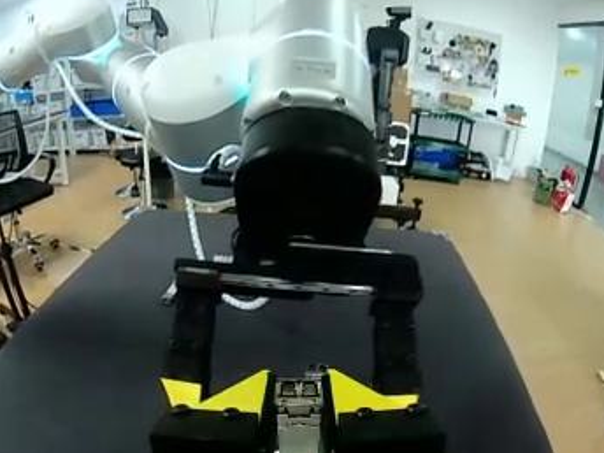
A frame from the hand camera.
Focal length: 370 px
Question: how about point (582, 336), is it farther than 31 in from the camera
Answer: Yes.

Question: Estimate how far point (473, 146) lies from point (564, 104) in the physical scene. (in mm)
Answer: I'd say 1426 mm.

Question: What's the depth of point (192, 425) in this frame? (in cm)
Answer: Estimated at 7.4 cm.

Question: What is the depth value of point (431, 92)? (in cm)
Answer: Approximately 380.4 cm.

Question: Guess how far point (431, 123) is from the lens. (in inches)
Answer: Somewhere near 150.2 in.

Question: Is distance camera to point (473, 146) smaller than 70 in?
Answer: No.

